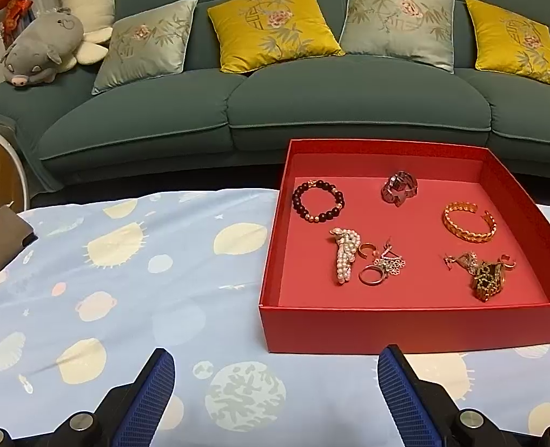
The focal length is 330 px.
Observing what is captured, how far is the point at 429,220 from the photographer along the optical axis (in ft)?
1.034

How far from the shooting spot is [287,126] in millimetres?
823

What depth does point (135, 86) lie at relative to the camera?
3.427 ft

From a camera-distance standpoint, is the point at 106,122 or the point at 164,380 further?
the point at 106,122

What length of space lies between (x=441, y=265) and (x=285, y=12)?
112.3 cm

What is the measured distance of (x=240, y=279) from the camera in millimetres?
273

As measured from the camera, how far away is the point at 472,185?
359 mm

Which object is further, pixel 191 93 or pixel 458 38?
pixel 458 38

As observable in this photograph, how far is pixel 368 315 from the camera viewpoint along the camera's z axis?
177 millimetres

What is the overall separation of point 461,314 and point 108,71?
4.630 ft

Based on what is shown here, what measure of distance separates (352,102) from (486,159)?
1.651 feet

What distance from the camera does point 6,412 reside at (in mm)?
173

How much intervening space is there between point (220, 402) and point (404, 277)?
0.565 feet

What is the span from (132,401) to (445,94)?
0.940 metres

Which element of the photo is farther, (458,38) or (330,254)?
(458,38)

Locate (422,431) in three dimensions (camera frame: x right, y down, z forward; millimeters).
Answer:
(38, 51, 67)

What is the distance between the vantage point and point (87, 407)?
0.604 ft

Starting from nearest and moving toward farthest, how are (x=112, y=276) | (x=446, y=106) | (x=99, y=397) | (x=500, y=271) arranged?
(x=99, y=397) → (x=500, y=271) → (x=112, y=276) → (x=446, y=106)

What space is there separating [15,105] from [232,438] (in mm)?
1285

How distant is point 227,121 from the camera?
85.3 cm

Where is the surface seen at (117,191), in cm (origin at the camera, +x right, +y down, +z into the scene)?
(-57.3, -13.2, 113.3)

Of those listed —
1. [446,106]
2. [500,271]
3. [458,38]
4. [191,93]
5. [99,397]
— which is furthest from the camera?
[458,38]

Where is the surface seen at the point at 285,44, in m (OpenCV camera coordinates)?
(0.035, -0.614, 1.029)
